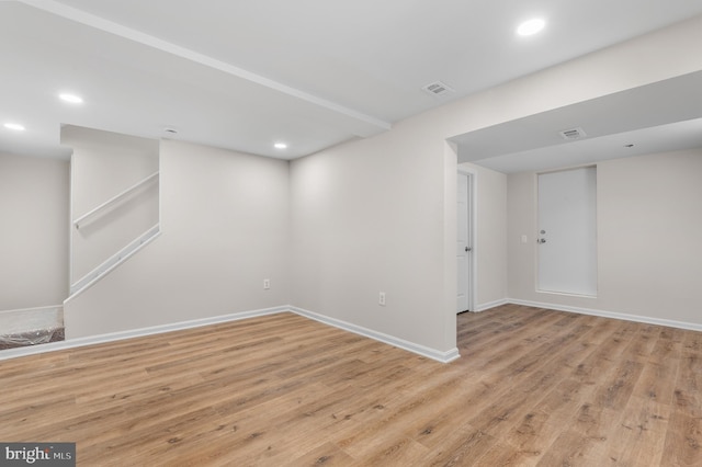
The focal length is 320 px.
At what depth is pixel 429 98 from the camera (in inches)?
113

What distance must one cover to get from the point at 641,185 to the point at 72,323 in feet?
23.9

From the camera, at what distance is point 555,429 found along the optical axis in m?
1.91

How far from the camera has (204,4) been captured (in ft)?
5.73

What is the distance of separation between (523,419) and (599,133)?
2460 mm

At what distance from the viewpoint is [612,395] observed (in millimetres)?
2330

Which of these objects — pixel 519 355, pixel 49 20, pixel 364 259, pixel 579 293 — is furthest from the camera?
pixel 579 293

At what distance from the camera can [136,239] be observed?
4.29 meters

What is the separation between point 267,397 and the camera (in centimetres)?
230

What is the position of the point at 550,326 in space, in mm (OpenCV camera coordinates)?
(2642, 1230, 4246)

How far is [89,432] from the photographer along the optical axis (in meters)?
1.86

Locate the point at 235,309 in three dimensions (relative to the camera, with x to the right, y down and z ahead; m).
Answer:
(-1.61, 1.06, 4.45)

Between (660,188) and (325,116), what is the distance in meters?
4.73

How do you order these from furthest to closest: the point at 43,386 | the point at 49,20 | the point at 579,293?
the point at 579,293
the point at 43,386
the point at 49,20

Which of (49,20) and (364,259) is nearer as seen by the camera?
(49,20)

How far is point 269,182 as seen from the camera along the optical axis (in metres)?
4.83

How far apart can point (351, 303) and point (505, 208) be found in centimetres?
367

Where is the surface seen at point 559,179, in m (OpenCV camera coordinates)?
(3.55, -0.92, 5.43)

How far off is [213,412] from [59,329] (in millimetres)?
2382

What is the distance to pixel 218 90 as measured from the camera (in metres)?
2.62

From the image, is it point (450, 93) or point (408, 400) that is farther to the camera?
point (450, 93)

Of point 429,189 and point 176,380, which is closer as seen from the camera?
point 176,380

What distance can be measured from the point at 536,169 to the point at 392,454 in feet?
17.5
